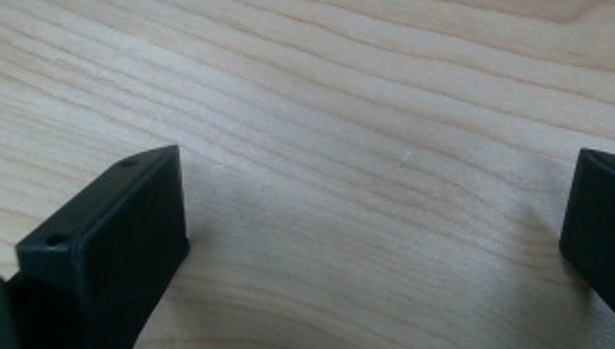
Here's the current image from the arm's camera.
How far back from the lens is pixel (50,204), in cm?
Approximately 10.9 centimeters.
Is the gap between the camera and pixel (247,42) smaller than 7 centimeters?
no
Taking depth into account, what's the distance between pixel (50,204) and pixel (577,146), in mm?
Close to 124 millimeters.
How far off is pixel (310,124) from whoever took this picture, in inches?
4.5 inches from the camera.
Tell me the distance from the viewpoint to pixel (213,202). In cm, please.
Depth: 10.8 centimeters.
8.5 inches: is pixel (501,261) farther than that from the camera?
no
